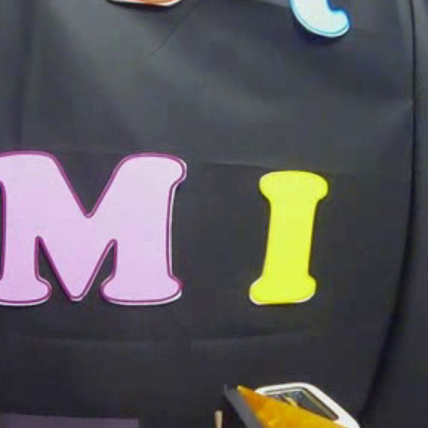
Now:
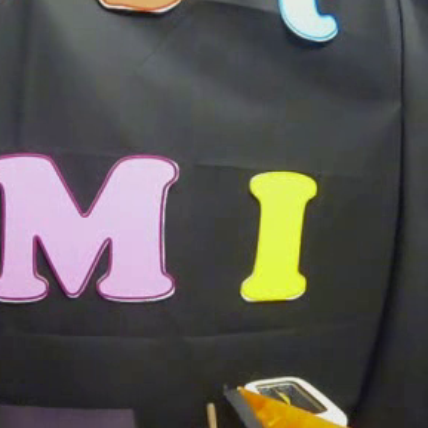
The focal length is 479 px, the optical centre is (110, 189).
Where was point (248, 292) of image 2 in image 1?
[256, 295]
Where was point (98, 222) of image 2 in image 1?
[102, 223]
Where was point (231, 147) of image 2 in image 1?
[241, 145]
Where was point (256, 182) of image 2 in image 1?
[266, 182]
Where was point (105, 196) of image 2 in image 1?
[110, 195]
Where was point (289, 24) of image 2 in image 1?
[300, 19]
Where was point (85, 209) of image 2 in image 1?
[89, 209]
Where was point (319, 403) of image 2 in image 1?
[329, 410]
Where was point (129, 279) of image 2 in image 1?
[134, 281]
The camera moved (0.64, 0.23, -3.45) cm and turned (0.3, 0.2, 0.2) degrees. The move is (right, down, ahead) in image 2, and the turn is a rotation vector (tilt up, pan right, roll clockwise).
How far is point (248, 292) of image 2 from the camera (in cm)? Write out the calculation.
In image 1: (256, 295)
Lens distortion: too large to triangulate
Estimated depth ≈ 93.4 cm
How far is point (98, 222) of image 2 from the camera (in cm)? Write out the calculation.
In image 1: (102, 223)
Lens distortion: too large to triangulate
Estimated depth ≈ 89.7 cm
